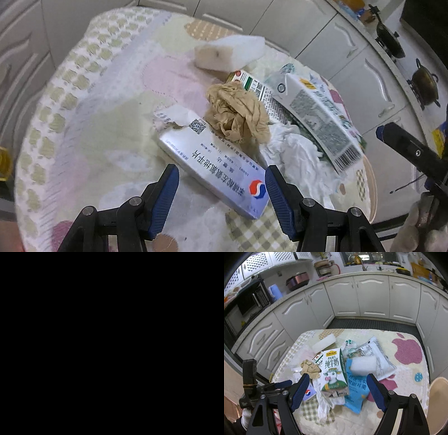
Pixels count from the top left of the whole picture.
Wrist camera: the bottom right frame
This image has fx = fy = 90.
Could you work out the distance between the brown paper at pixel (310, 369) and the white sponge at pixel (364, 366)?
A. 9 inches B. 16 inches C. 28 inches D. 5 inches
D
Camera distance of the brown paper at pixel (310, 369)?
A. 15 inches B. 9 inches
B
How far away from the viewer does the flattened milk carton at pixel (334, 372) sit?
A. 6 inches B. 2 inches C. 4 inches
A
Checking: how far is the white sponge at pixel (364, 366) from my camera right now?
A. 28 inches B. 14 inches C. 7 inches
C
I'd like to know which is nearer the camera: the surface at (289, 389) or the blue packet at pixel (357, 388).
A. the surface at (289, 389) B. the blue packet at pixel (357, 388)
A
